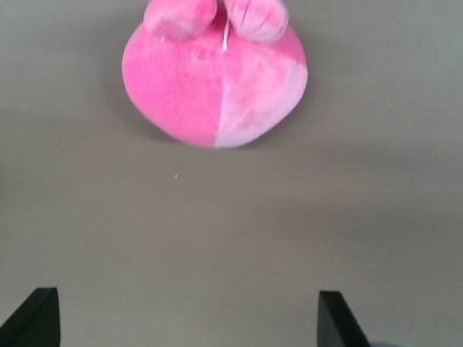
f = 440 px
[INFO] gripper centering move for the pink toy seen at column 215, row 72: Right by 0 inches / up by 4 inches.
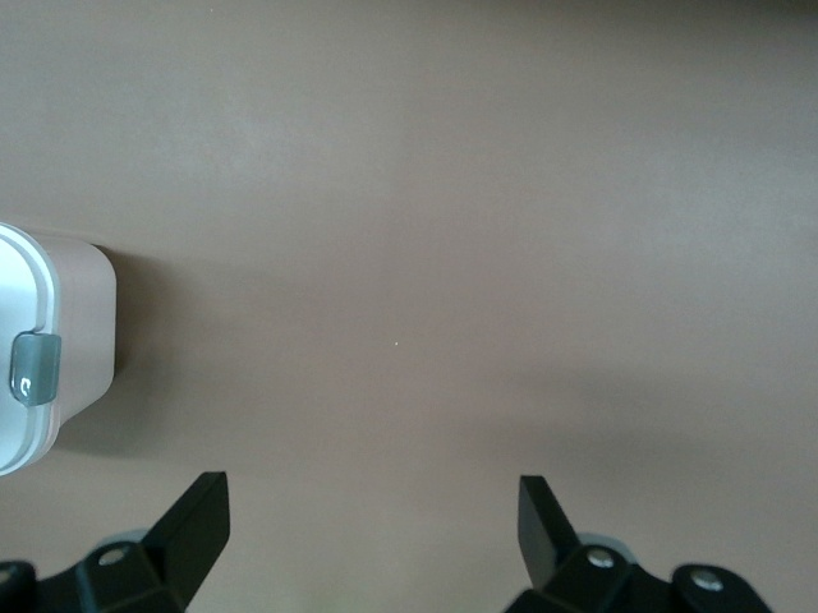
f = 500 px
[INFO] gripper centering move for the lid seen at column 30, row 286: Left by 13 inches / up by 2 inches.
